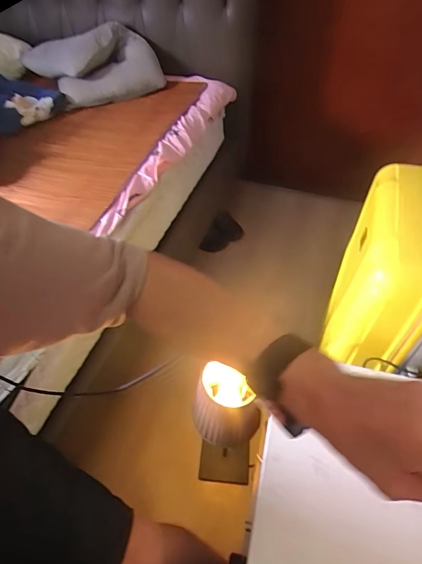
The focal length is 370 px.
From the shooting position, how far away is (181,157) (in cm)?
103.3

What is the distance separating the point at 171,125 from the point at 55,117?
1.241 feet

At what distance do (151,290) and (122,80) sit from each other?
1.13 meters

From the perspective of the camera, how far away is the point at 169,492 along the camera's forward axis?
1005 millimetres

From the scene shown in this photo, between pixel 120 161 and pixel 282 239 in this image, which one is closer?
pixel 120 161

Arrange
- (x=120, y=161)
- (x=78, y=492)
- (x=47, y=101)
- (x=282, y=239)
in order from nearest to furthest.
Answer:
1. (x=78, y=492)
2. (x=120, y=161)
3. (x=47, y=101)
4. (x=282, y=239)

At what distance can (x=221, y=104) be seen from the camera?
1.17 m

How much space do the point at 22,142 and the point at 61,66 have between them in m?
0.34

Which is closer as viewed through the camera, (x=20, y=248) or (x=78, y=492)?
(x=20, y=248)

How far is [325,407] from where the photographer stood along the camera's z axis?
266 millimetres

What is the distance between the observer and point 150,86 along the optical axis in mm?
1207

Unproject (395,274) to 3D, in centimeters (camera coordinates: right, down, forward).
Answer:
(31.2, -1.2, 62.2)

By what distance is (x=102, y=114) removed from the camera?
45.13 inches

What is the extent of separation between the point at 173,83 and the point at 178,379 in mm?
966

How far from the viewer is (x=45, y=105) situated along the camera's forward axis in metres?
1.15

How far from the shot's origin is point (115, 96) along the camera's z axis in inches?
47.18

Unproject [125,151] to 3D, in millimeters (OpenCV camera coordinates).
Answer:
(-241, -365, 1029)

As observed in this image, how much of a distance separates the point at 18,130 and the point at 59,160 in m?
0.22

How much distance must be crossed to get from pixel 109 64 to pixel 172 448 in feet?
4.01

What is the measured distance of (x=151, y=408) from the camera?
1.03 m

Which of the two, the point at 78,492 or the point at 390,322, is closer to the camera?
the point at 78,492

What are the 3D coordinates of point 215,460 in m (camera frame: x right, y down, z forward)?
(0.012, 0.481, 0.993)

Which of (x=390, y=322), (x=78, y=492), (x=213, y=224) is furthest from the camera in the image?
(x=213, y=224)
